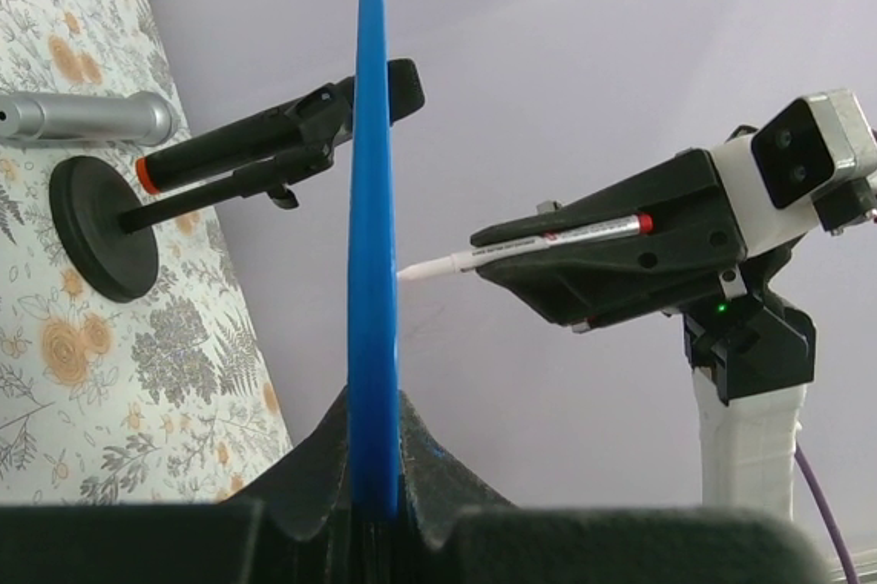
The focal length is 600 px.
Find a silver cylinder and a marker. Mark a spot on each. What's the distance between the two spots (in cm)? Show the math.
Silver cylinder: pixel (141, 118), depth ≈ 51.5 cm
Marker: pixel (462, 261), depth ≈ 28.4 cm
Difference across the image ≈ 28.7 cm
Depth difference = 51.5 − 28.4 = 23.1 cm
Total distance = √(difference across the image² + depth difference²) = √(28.7² + 23.1²) = 36.8 cm
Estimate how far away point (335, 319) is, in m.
0.787
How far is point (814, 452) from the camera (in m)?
0.784
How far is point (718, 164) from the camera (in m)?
0.291
